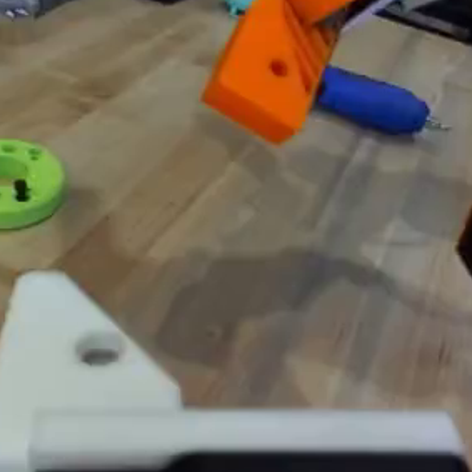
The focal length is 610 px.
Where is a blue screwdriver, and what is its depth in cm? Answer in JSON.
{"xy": [364, 100], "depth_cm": 59.5}
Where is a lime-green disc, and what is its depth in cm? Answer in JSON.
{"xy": [2, 177], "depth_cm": 45.3}
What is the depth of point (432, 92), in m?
0.721
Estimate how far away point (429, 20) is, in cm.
170.9
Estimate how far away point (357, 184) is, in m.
0.531
